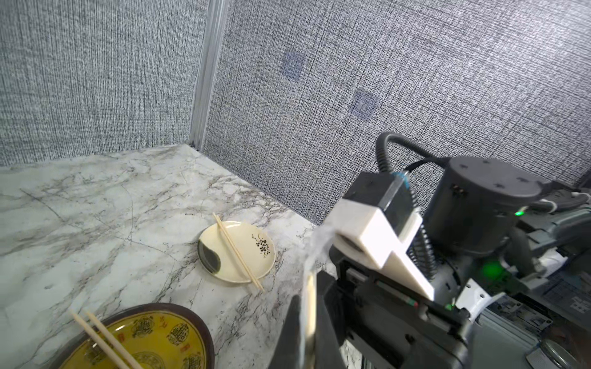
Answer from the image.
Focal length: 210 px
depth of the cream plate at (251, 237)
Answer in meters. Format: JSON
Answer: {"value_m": 0.46}
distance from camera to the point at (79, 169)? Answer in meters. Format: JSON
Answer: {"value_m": 0.42}
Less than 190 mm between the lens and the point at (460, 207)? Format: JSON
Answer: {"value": true}
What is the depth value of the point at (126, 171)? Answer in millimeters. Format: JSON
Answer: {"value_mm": 472}
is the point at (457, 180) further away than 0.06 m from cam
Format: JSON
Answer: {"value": true}
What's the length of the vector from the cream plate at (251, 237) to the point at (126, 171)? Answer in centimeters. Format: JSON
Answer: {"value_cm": 32}
